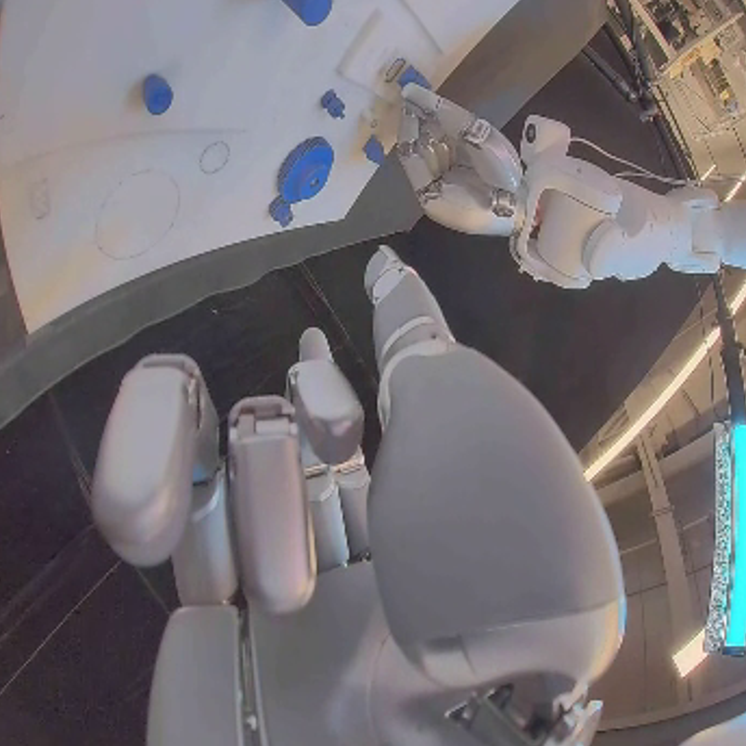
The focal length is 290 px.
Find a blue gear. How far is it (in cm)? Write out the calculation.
Location: (302, 174)
Opposite edges: (281, 196), (330, 147)
Apparent size = √((330 − 281)² + (196 − 147)²) = 69 px
True size ≈ 6.0 cm
Distance from the camera = focal length × true size / apparent size = 290 × 6.0 / 69 = 25.2 cm
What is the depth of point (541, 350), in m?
1.074
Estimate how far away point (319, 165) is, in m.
0.245
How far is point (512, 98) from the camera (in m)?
0.463
